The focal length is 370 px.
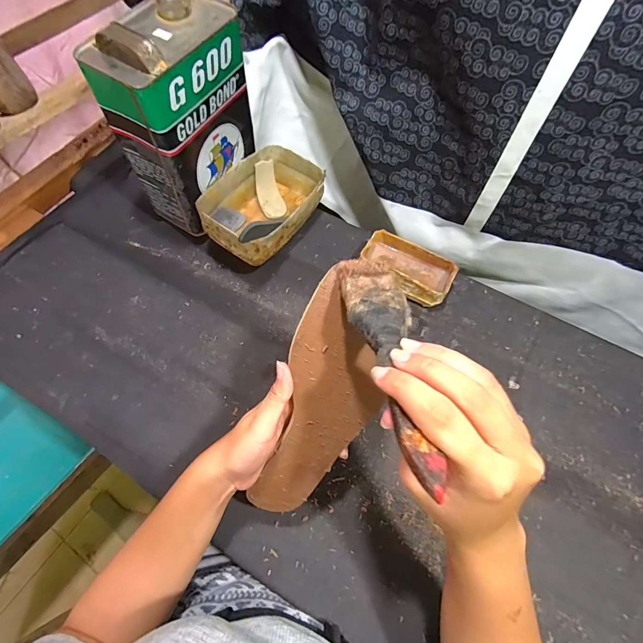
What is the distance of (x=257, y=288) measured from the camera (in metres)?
0.57

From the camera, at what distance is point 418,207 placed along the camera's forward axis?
26.95 inches

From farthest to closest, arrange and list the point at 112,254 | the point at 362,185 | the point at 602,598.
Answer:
the point at 362,185, the point at 112,254, the point at 602,598

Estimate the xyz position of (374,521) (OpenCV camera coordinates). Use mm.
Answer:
(56, 217, 405)

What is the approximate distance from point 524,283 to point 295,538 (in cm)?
62.3

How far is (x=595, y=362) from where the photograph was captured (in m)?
0.51

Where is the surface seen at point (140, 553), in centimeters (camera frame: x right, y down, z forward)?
(-15.1, 19.2, 29.8)

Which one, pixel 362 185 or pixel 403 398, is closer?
pixel 403 398

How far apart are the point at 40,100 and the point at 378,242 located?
463 millimetres

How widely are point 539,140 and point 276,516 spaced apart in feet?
1.89

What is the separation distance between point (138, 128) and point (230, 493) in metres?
0.44

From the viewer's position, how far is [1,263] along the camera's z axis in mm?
519

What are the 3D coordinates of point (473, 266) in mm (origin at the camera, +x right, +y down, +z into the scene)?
(290, -107, 738)

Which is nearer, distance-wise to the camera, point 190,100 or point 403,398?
point 403,398

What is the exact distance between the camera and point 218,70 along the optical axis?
0.43 metres

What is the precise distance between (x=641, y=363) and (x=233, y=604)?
0.57 metres

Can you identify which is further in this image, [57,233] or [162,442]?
[57,233]

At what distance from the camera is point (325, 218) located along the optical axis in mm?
595

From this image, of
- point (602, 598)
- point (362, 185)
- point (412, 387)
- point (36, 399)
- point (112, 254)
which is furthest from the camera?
point (362, 185)

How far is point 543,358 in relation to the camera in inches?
19.99

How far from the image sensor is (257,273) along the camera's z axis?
0.58 metres

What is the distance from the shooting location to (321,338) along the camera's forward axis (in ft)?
0.91

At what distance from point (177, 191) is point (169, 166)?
0.05m
